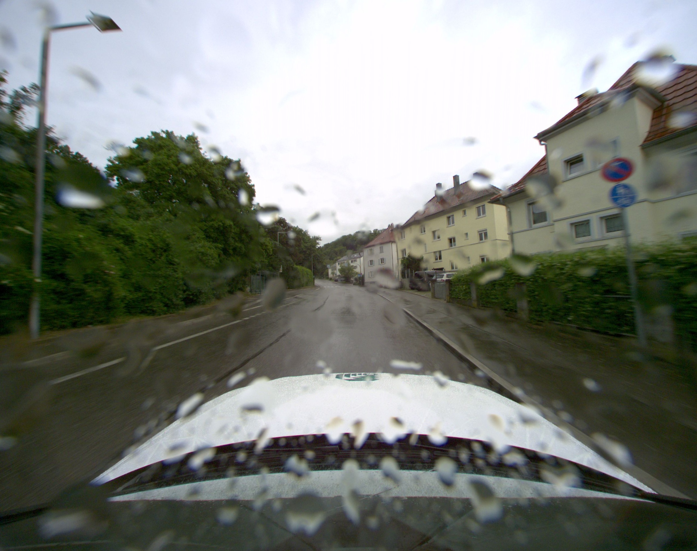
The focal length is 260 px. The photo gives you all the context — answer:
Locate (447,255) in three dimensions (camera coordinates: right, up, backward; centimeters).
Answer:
(1190, 231, -3294)

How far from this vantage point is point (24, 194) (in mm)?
7521

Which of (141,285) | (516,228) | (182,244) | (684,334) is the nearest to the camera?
(684,334)

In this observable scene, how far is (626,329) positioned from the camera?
4514 mm

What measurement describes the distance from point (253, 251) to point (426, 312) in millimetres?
13933

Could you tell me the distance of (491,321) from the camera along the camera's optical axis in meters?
7.25

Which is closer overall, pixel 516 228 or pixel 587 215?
pixel 587 215

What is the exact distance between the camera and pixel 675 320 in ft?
12.3

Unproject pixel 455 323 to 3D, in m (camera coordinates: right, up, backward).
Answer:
(2.89, -1.40, -7.41)

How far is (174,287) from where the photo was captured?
10.8 meters

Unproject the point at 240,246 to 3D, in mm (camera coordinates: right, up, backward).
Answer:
(-7563, 1849, -17488)

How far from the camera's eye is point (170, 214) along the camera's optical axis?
14408 millimetres

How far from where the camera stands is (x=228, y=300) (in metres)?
17.0

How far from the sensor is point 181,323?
9045mm

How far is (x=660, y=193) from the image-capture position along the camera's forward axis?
9104 millimetres

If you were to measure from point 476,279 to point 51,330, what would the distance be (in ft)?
43.8

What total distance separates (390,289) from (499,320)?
2269 centimetres

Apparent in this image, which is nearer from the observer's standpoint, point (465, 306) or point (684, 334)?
point (684, 334)

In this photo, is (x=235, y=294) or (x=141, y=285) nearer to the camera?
(x=141, y=285)

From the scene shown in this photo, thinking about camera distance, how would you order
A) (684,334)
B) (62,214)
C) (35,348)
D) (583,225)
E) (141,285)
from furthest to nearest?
1. (583,225)
2. (141,285)
3. (62,214)
4. (35,348)
5. (684,334)

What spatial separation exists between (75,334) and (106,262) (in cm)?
198

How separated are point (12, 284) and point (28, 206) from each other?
8.57 feet

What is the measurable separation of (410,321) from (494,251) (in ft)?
76.0
